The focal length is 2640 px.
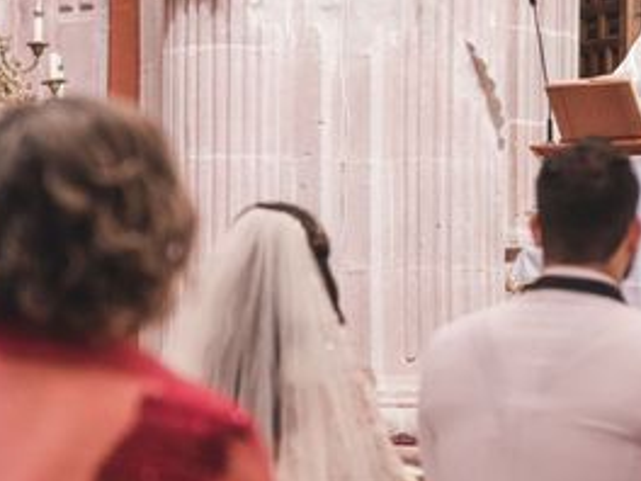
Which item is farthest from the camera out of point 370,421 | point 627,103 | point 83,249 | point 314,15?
point 314,15

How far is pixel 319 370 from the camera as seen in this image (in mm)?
5357

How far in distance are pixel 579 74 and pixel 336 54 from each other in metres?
3.49

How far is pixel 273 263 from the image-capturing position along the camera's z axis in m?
5.39

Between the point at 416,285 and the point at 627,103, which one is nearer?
the point at 627,103

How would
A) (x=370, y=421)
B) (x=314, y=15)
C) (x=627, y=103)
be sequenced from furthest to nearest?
1. (x=314, y=15)
2. (x=627, y=103)
3. (x=370, y=421)

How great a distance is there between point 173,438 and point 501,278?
8.96m

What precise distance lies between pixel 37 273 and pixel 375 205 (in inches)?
338

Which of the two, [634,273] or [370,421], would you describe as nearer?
[370,421]

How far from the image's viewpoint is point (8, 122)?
3.22 metres

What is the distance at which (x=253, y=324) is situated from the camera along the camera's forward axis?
17.7 ft

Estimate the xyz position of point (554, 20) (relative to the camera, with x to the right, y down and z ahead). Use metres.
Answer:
(1.21, -1.14, 13.64)

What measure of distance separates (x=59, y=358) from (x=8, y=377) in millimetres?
65

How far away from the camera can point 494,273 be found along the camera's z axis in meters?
11.9

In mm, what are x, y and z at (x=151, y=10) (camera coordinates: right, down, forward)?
(-764, -1039, 11985)

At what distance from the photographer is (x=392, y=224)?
11714 mm

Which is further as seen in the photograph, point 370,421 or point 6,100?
point 6,100

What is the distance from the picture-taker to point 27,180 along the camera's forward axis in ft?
10.4

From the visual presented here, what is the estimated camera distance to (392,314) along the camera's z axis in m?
11.7

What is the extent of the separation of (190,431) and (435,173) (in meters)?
8.63

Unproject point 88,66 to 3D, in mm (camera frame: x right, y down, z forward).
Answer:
(-1077, -807, 12302)

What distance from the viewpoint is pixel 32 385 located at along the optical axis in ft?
10.3

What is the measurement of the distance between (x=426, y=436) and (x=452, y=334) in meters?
0.23
